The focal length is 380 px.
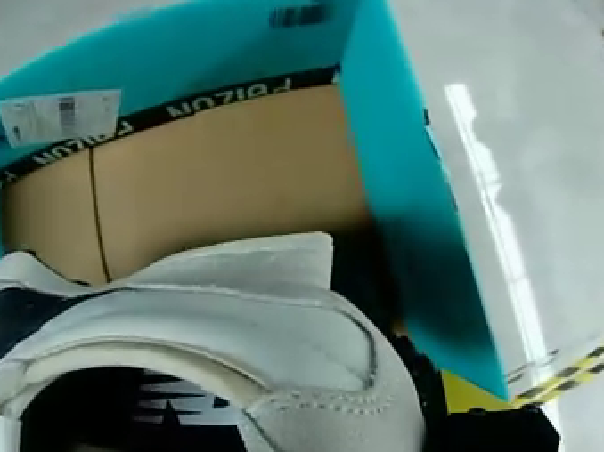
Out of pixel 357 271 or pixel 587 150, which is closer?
pixel 357 271

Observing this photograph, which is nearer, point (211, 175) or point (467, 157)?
point (211, 175)

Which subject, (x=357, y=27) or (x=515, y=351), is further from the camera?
(x=515, y=351)

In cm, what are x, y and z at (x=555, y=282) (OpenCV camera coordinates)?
(87.3, 19.9, 109.5)

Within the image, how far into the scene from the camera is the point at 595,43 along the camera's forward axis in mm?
1249

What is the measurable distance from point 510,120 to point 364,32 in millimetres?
1206

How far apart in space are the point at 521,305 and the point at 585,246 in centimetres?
37.5

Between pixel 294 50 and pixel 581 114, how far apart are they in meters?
1.494

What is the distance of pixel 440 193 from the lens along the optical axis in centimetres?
18.5

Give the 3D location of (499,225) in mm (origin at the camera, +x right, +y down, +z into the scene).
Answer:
(649, -6, 1127)

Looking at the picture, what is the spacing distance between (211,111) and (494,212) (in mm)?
1075

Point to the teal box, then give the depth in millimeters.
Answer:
(392,175), 251 millimeters

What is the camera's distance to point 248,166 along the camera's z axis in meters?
0.332

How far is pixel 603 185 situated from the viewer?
1.147 meters

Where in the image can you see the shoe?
(196, 355)

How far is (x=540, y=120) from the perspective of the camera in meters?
1.184

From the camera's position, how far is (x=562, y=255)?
1.109 meters

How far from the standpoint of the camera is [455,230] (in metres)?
0.178

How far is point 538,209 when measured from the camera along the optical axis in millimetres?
1134
